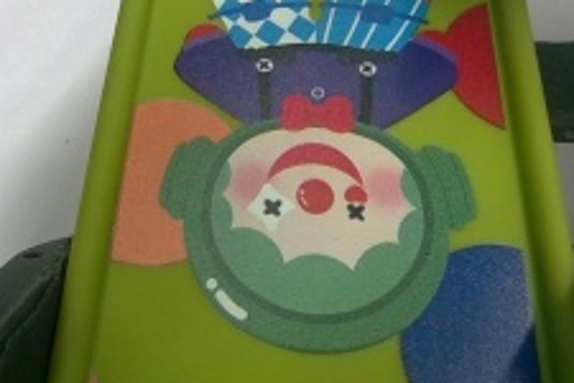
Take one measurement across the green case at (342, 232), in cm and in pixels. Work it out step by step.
True size ≈ 6.6 cm
Opposite edges: (77, 232), (567, 232)
Apparent size = 567 - 77 = 490 px
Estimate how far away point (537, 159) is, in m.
0.08
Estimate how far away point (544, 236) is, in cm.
7.4
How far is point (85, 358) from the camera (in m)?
0.07
